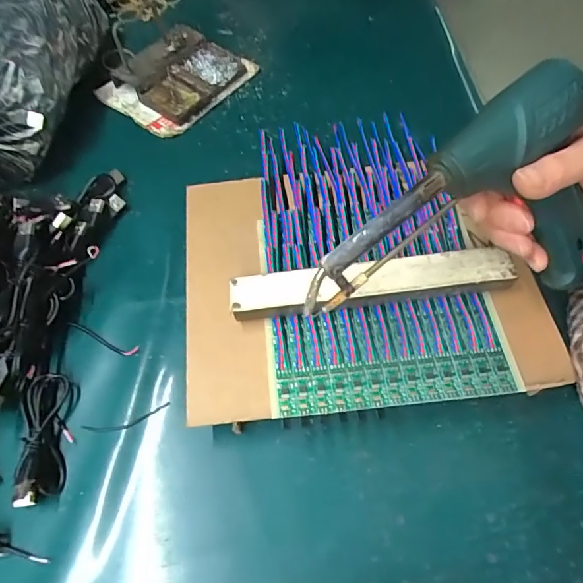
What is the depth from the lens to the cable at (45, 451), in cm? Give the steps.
Opposite edges: (53, 372), (35, 505)
Real span across the line of sight ≈ 9.3 cm
Span in the image = √((53 − 35)² + (505 − 372)²) = 134 px
Focal length ≈ 440 px
Depth = focal length × real span ÷ span in the image = 440 × 9.3 ÷ 134 = 30.5 cm
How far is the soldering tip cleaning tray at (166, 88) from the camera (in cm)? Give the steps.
Opposite edges: (94, 93), (259, 67)
Real span across the line of sight ≈ 18.8 cm
Span in the image = √((259 − 94)² + (93 − 67)²) = 167 px
Depth = focal length × real span ÷ span in the image = 440 × 18.8 ÷ 167 = 49.5 cm
